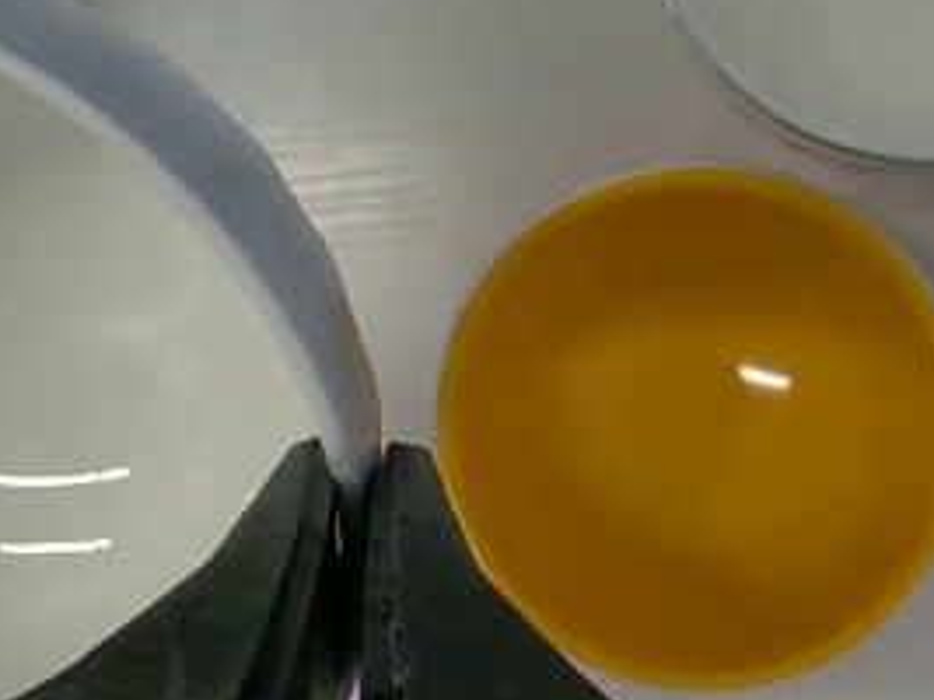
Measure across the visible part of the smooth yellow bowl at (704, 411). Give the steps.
Physical span ≈ 11.0 cm
Opposite edges: (521, 242), (890, 610)
Span in pixels = √((890 − 521)² + (610 − 242)²) = 521 px
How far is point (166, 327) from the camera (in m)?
0.177
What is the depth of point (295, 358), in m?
0.128
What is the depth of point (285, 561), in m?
0.105
